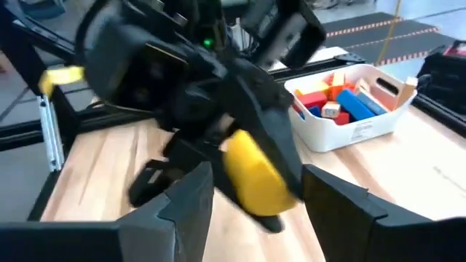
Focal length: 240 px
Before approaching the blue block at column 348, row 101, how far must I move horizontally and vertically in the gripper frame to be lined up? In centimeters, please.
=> right by 18.5, then down by 3.8
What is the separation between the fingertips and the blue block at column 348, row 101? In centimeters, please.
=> 36.3
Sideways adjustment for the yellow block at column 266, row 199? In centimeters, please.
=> right by 0.3
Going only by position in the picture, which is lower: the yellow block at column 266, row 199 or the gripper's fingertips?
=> the yellow block at column 266, row 199
